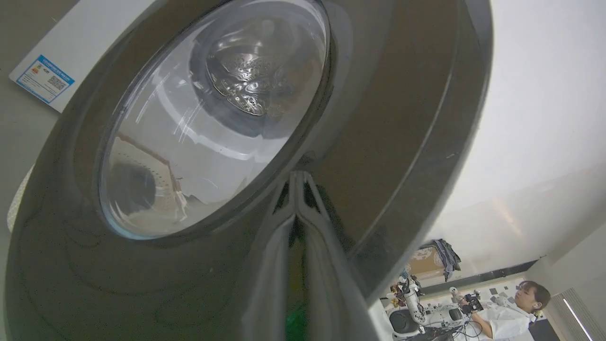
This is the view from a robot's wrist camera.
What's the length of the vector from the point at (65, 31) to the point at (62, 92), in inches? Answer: ~6.4 inches
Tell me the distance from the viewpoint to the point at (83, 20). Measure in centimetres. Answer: ~39.6 centimetres
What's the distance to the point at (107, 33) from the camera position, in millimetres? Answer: ~416 millimetres
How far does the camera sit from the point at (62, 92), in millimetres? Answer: ~502 millimetres
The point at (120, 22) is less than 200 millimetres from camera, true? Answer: no
